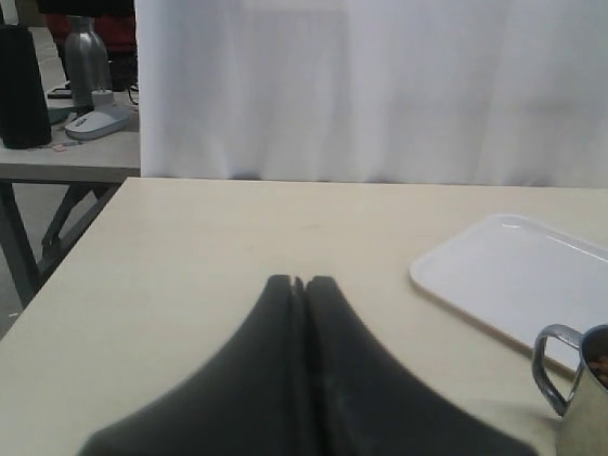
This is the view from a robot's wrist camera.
Camera distance of pixel (221, 342)? No need to be exact.
=> 441 mm.
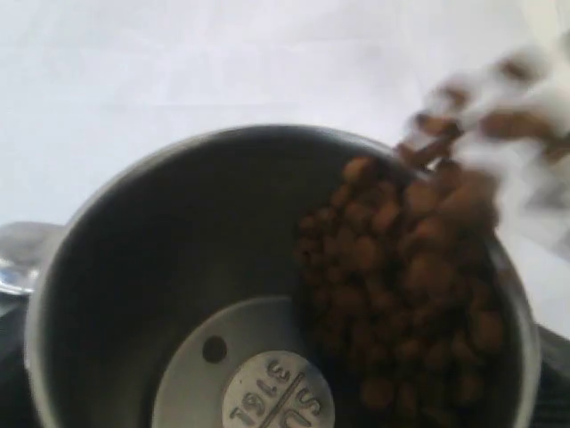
Camera distance of pixel (400, 82)? No need to be exact.
=> 313 mm.
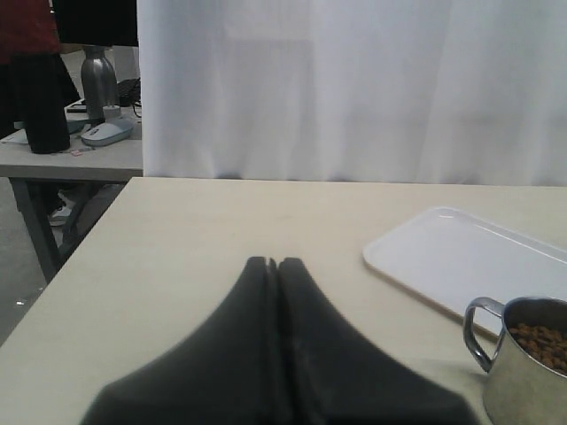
Camera distance of pixel (116, 379)? No need to be exact.
=> 360 mm.
